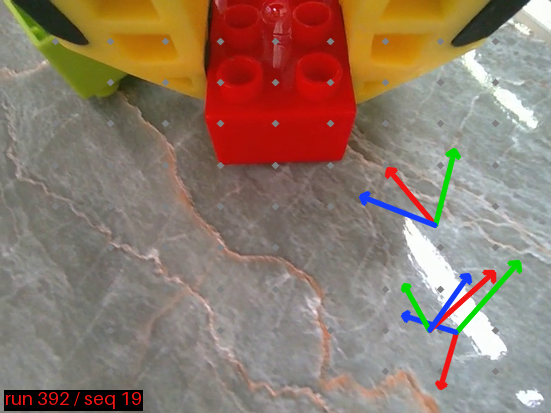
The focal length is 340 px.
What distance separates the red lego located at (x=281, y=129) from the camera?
The estimated depth of the red lego located at (x=281, y=129) from the camera is 7.2 cm.
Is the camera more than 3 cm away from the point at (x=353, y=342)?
yes
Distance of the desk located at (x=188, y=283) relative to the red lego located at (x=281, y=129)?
The red lego located at (x=281, y=129) and the desk located at (x=188, y=283) are 4.1 cm apart.
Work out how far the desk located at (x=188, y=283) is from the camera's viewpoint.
The desk located at (x=188, y=283) appears at a camera distance of 7.8 cm.
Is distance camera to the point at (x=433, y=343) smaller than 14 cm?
yes
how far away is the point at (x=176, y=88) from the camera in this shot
The depth of the point at (x=176, y=88) is 8.1 cm.
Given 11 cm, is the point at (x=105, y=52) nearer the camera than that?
yes
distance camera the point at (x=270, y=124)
The point at (x=270, y=124) lies at roughly 7.0 cm from the camera.
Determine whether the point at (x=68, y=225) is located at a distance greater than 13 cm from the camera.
no
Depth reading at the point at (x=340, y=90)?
The distance from the camera to the point at (x=340, y=90) is 6.9 cm.
